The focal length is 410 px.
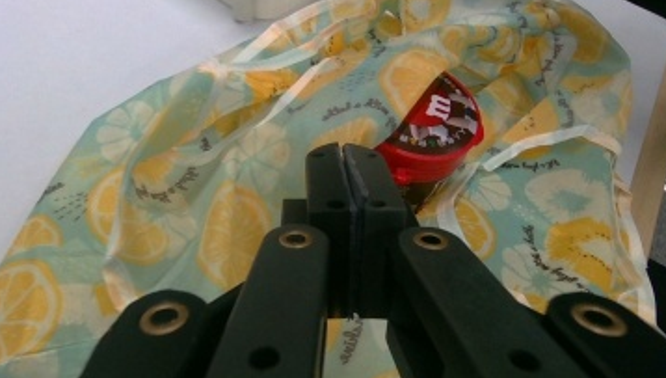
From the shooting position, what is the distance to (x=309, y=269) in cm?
7.0

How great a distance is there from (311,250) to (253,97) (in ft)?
0.45

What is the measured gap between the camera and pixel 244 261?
163 millimetres

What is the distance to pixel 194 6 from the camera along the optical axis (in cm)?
31.3

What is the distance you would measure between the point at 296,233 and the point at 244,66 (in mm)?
139

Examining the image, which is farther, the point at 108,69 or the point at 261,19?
the point at 261,19

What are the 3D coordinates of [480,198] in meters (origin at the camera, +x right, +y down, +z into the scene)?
(0.078, 0.005, 0.217)

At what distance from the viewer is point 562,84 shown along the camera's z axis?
269 mm

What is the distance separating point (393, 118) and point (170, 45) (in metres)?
0.20

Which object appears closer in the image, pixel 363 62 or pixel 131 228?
pixel 131 228

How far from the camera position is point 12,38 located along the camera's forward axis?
0.853 feet

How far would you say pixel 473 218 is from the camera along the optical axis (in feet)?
0.67

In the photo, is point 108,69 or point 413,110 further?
point 108,69

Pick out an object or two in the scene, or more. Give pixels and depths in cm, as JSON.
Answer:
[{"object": "cloth", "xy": [198, 207], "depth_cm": 17.7}, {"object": "tub", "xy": [434, 127], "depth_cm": 17.9}]

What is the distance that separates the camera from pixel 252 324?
2.23 inches

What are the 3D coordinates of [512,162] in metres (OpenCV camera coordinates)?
(0.102, -0.015, 0.236)

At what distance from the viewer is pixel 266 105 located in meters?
0.20

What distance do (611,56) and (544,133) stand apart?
83mm
